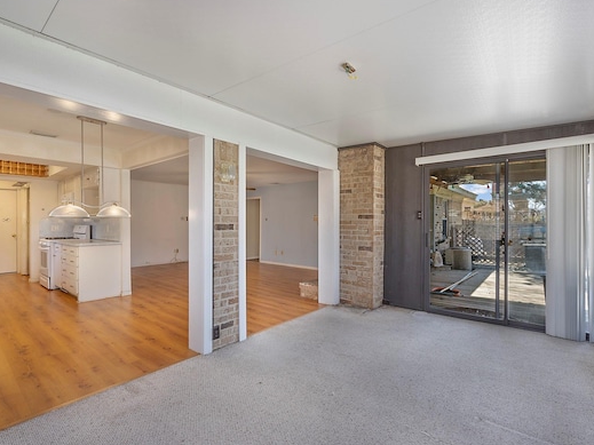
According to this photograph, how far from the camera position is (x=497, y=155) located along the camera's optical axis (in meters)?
4.28

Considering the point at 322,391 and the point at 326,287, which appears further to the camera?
the point at 326,287

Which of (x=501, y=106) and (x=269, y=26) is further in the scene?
(x=501, y=106)

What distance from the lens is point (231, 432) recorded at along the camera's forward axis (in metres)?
1.99

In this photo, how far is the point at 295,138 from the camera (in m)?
4.33

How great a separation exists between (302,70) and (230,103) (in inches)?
41.0

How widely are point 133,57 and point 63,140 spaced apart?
11.5 ft

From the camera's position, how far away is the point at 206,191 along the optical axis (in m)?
3.17

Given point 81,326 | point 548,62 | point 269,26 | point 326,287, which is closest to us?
point 269,26

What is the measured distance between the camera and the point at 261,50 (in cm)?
223

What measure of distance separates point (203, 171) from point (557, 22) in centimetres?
281

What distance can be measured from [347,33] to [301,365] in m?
2.69

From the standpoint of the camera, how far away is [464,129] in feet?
13.6

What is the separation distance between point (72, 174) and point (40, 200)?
1.61m

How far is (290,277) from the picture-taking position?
7747 millimetres

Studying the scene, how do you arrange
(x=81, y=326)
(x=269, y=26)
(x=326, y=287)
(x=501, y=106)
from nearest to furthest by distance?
1. (x=269, y=26)
2. (x=501, y=106)
3. (x=81, y=326)
4. (x=326, y=287)

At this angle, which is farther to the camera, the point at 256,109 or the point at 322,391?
the point at 256,109

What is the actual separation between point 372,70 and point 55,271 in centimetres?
649

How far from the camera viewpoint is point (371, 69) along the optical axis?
250 centimetres

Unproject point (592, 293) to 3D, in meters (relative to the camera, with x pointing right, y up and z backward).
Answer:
(3.29, -0.79, -3.67)

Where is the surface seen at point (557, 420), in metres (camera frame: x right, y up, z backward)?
(1.76, -1.34, -2.20)

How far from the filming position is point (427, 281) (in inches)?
189

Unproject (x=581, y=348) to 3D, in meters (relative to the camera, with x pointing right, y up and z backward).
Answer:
(3.03, -1.34, -3.49)
